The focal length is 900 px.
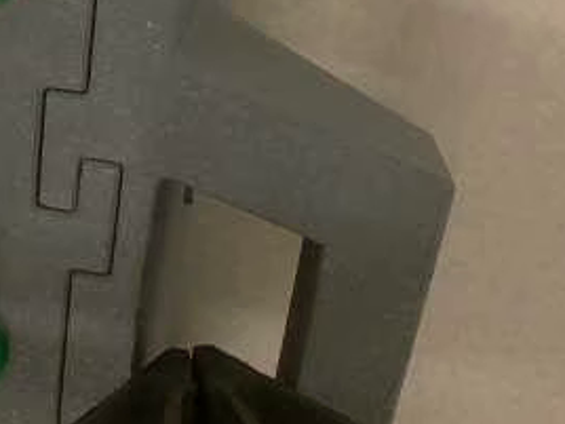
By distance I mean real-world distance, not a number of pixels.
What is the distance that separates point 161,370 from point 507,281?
10.7 cm

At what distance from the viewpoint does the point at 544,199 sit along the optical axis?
201 mm

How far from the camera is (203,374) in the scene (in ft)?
0.411

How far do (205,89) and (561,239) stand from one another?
11.9 centimetres

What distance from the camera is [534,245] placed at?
0.669 feet

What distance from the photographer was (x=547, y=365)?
214 millimetres

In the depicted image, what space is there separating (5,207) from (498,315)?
129 millimetres

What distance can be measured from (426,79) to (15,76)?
106mm

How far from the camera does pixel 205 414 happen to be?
124 mm

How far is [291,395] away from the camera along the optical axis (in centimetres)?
11.5

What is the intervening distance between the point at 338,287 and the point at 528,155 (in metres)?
0.094

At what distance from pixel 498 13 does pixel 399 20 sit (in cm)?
1.9

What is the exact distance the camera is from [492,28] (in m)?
0.189

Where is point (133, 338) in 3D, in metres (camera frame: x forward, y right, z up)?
(0.121, -0.021, -0.017)

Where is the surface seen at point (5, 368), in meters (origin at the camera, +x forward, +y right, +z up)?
(0.123, -0.040, -0.022)

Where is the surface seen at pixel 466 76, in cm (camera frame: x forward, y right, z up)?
(19.3, 3.6, 2.8)

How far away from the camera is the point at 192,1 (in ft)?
0.360

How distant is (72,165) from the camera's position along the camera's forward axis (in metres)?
0.111
